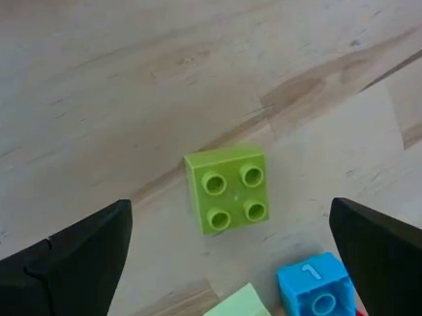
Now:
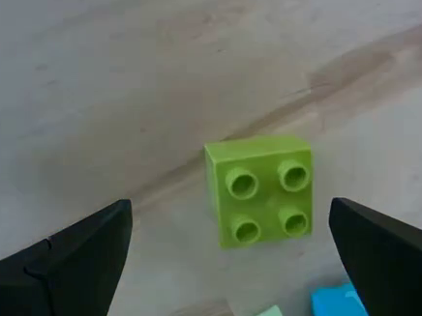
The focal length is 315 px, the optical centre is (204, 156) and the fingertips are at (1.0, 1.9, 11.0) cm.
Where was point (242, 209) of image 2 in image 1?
[215, 202]
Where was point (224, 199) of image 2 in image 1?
[201, 196]
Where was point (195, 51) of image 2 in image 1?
[172, 85]
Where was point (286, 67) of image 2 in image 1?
[243, 93]
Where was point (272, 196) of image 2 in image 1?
[237, 191]
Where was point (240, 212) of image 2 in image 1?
[214, 205]
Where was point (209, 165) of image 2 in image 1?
[188, 171]
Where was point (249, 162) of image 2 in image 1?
[218, 167]
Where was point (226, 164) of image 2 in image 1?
[202, 169]
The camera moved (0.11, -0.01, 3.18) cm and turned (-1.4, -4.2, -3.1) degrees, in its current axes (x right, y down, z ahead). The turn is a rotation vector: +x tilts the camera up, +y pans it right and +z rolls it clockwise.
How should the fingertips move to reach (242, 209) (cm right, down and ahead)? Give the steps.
Match in image 1: (215, 202)
Lens distortion: small
With the camera's turn undone = (215, 202) rotated by (1.4, 4.2, 3.1) degrees = (236, 196)
Disparity in y = 196 - 209 = -13 px
Pixels from centre = 196 - 156 = 40 px
Depth = (focal length * move down - pixels from centre * move ahead) / disparity = (315 * (-0.01) - 40 * 3.18) / (-13) = (-3.15 - 127.2) / (-13) = -130.35 / (-13) = 10.0 cm
Right of the camera = (x - centre x) * depth / focal length = (242 - 204) * 10.0 / 315 = 1.2 cm
Down from the camera = (y - centre y) * depth / focal length = (209 - 156) * 10.0 / 315 = 1.7 cm
Offset = (right, down, depth) - fingertips = (1.2, 1.7, 10.0) - (1.0, 1.9, 11.0) = (0.2, -0.2, -1.0) cm
Between the fingers? yes
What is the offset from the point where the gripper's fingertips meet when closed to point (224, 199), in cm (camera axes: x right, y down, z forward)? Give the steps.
Match in image 1: (201, 196)
Lens distortion: small, but the shift is too small to rely on once the turn is undone
Depth: about 9.8 cm
Right of the camera = (x - centre x) * depth / focal length = (224 - 204) * 9.8 / 315 = 0.6 cm
Down from the camera = (y - centre y) * depth / focal length = (199 - 156) * 9.8 / 315 = 1.3 cm
Offset = (right, down, depth) - fingertips = (0.6, 1.3, 9.8) - (1.0, 1.9, 11.0) = (-0.4, -0.6, -1.2) cm
Between the fingers? yes
